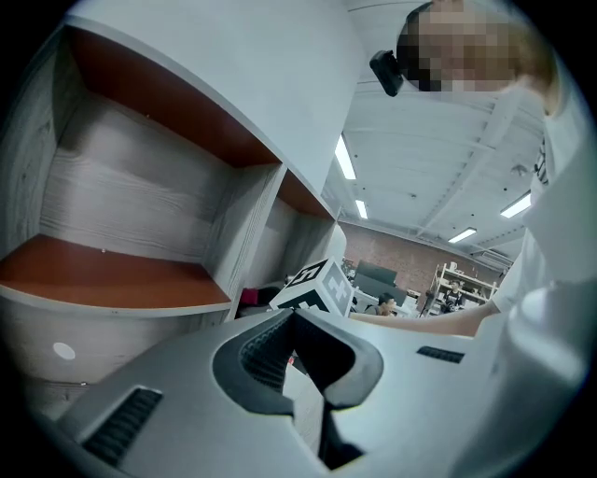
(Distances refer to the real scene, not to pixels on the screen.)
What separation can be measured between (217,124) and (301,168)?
1.071 ft

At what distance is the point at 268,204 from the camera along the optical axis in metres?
0.182

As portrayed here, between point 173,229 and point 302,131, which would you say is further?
point 302,131

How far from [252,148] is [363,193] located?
12.299 feet

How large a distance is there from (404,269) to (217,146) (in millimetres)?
5478

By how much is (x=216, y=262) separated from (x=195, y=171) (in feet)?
0.535

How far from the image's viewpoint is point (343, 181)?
10.285ft

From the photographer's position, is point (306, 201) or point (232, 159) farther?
point (306, 201)

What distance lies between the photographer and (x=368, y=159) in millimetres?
2113

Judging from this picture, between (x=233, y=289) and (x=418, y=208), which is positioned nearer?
(x=233, y=289)

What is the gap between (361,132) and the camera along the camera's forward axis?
1622 millimetres

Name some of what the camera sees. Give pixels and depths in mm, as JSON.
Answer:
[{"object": "brick wall", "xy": [410, 254], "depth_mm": 3999}]

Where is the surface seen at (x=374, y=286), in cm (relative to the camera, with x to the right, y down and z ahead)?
(129.2, 78.6, 212.7)

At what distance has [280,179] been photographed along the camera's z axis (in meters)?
0.185

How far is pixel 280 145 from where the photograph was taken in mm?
324

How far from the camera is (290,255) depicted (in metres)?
0.451

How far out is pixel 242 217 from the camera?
19.9 cm

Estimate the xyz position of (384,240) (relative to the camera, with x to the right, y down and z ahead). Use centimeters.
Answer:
(309.5, 3.8, 452.8)
